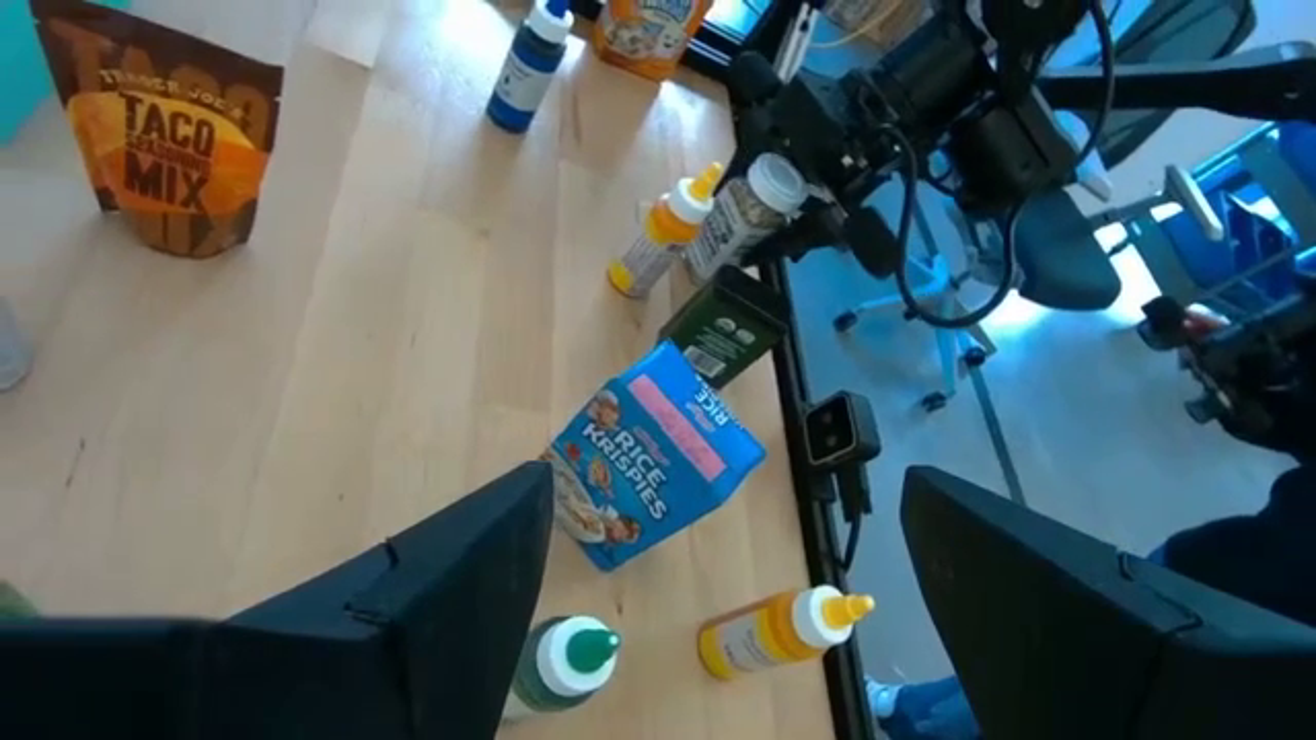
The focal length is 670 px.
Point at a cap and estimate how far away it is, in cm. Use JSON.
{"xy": [774, 177], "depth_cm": 46.4}
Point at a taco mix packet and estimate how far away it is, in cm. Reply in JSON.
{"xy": [171, 101], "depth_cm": 27.4}
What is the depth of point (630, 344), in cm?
46.5
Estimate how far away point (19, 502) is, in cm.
26.1
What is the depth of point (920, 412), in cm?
205.7
